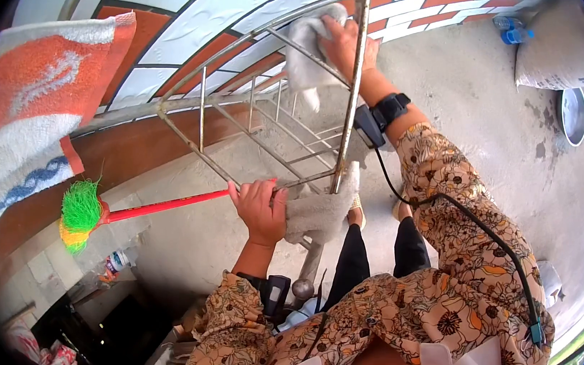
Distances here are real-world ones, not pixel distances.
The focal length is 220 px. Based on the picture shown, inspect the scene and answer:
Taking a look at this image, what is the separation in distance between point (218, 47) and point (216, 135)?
46.8cm

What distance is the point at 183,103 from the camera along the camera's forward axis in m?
0.432

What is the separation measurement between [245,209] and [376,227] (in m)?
0.863

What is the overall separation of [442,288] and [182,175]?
1.494 meters

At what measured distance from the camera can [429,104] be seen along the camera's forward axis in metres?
0.767

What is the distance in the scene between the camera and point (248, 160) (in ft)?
3.734

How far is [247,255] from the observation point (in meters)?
0.350

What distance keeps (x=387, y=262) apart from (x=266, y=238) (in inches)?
38.99

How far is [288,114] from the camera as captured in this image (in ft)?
3.062

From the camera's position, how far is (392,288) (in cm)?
22.9

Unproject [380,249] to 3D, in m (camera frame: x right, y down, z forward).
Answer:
(0.465, 0.352, 1.057)

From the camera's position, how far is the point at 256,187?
350 millimetres

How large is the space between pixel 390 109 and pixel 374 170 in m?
0.687

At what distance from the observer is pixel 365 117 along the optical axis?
0.312 metres

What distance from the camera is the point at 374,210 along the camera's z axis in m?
1.005

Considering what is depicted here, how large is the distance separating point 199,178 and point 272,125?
1.949 ft

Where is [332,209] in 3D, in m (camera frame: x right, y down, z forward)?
(0.060, 0.041, 0.324)

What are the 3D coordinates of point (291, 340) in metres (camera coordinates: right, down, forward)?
(-0.003, 0.205, 0.232)
